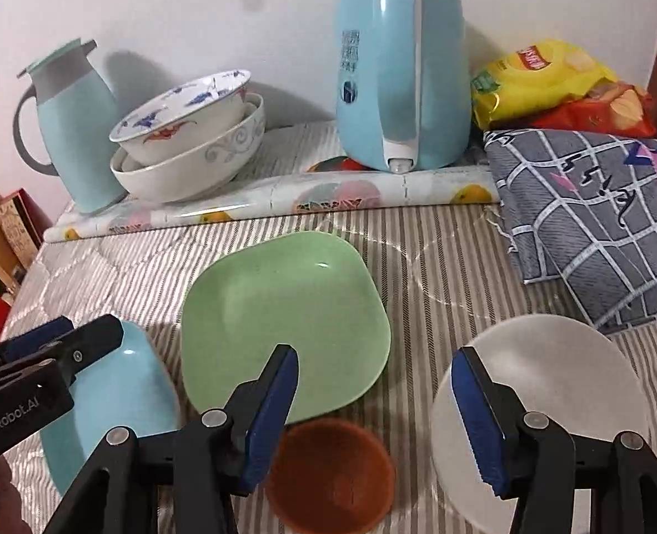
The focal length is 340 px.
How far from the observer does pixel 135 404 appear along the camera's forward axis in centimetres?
21.6

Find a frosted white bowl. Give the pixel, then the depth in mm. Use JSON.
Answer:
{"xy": [551, 399], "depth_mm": 158}

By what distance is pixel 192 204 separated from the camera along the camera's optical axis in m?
0.336

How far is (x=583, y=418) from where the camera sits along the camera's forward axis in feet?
0.465

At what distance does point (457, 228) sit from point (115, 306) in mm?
338

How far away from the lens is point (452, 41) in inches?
9.41

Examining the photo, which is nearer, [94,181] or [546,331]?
[546,331]

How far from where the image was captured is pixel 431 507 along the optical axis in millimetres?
157

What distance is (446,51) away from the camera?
0.792ft

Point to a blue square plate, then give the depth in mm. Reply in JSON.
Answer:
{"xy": [113, 404], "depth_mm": 220}

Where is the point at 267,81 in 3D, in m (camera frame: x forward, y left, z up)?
(0.409, 0.089, 0.247)

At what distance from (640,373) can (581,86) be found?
0.292m

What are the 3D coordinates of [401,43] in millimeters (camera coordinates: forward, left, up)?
(191, -44, 151)

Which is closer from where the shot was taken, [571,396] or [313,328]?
[571,396]

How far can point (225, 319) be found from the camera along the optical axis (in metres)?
0.265

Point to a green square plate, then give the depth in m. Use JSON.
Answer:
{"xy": [285, 315], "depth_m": 0.258}

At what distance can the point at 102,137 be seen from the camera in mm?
357

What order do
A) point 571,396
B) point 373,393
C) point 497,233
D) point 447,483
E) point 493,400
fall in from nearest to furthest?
point 493,400
point 447,483
point 571,396
point 373,393
point 497,233

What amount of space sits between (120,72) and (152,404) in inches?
18.22

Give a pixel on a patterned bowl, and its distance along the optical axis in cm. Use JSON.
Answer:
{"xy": [185, 114], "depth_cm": 27.4}

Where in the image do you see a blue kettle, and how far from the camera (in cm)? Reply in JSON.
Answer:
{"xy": [401, 64], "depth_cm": 19.9}

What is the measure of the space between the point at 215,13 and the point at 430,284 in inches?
16.36

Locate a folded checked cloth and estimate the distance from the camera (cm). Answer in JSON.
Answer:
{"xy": [612, 214], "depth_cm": 20.9}
